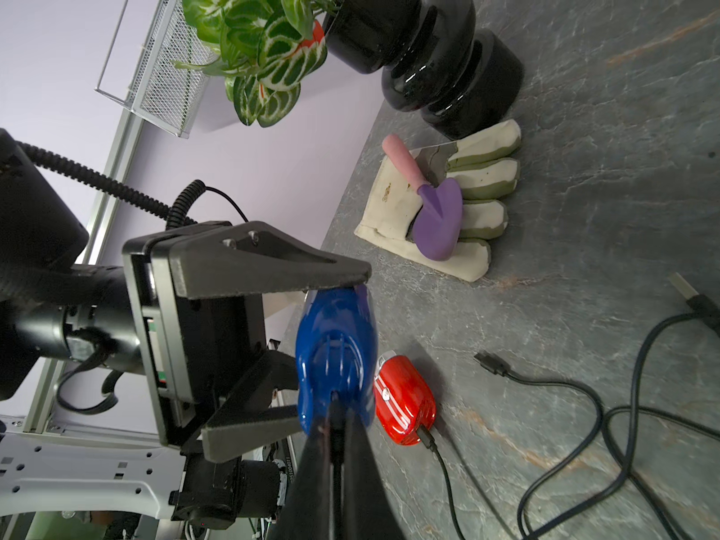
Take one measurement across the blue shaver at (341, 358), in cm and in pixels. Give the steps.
Actual size ~ 3.1 cm
Edge pixels: (295, 361), (377, 357)
Apparent size = sqrt((377 - 295)**2 + (361 - 357)**2) = 82 px
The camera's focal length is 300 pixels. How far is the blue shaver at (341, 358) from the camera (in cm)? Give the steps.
Distance = focal length * actual size / apparent size = 300 * 3.1 / 82 = 11.3 cm
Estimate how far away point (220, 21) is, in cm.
22.8
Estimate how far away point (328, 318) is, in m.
0.116
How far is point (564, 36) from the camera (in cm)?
26.6
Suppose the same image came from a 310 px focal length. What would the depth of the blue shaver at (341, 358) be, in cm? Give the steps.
Distance = focal length * actual size / apparent size = 310 * 3.1 / 82 = 11.7 cm
